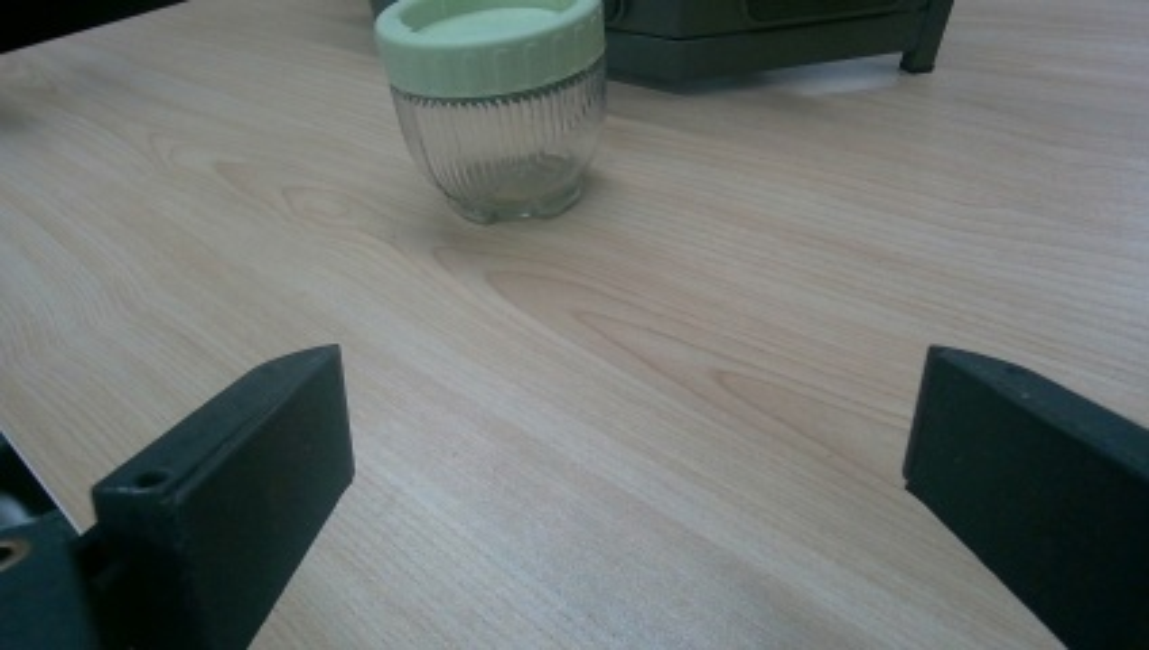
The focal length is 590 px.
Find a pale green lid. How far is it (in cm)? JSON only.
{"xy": [464, 47], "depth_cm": 17.6}
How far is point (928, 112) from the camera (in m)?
0.277
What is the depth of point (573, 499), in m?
0.144
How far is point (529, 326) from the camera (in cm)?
19.0
